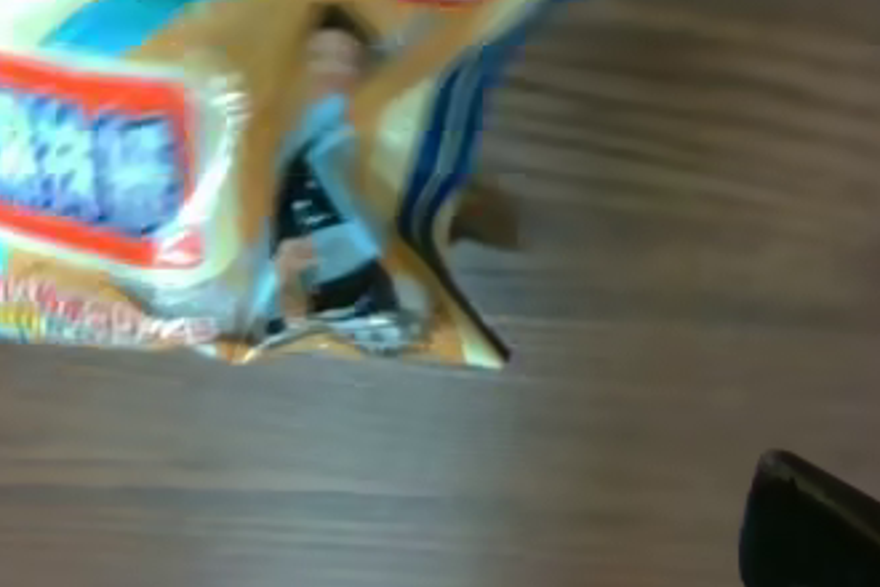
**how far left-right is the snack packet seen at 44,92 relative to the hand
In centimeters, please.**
left 5.7 cm

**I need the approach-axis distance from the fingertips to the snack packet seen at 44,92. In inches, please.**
3.2 in

